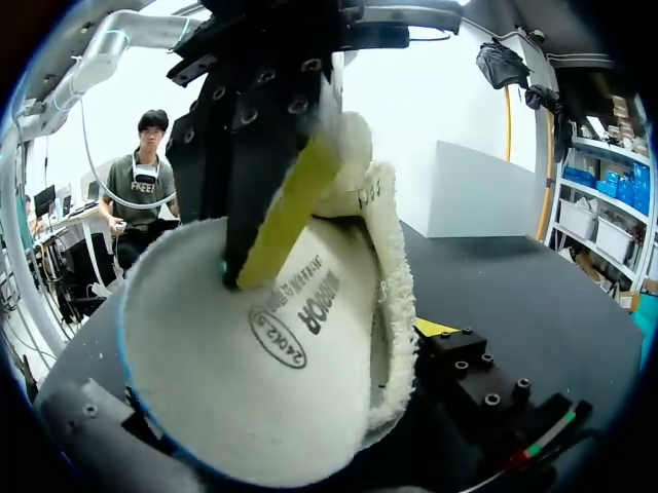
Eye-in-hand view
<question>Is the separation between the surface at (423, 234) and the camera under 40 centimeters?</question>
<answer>yep</answer>
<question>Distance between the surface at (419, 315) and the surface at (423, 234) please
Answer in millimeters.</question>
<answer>186 millimeters</answer>
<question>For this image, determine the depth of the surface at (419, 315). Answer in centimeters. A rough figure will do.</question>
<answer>14 centimeters</answer>
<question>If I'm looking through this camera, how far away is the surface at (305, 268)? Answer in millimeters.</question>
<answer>97 millimeters</answer>
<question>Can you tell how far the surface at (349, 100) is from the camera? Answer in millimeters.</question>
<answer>1274 millimeters</answer>
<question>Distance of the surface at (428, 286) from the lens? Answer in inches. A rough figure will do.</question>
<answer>7 inches</answer>
